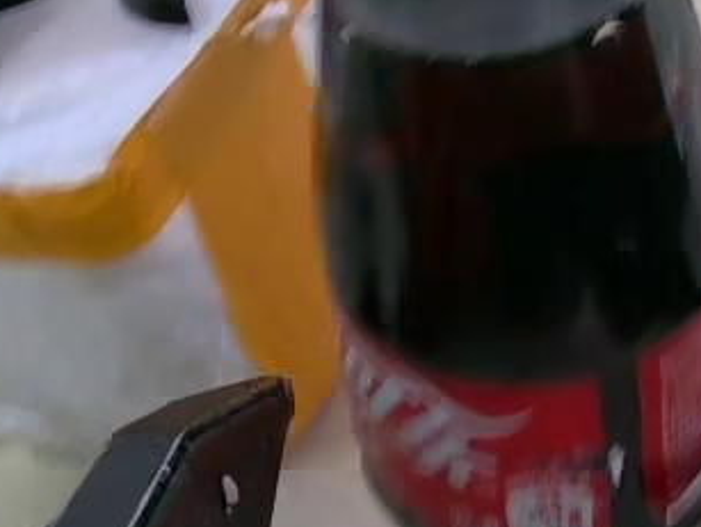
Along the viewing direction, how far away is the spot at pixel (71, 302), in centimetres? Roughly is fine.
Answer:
17 centimetres
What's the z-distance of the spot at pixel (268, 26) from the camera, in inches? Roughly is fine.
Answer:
7 inches
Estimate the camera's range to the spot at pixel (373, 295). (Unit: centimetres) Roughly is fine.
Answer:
10 centimetres
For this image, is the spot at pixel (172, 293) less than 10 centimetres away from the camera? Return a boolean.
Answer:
false
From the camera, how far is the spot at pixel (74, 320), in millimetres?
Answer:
179 millimetres
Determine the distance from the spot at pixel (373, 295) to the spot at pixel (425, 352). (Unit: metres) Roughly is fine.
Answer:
0.01 metres
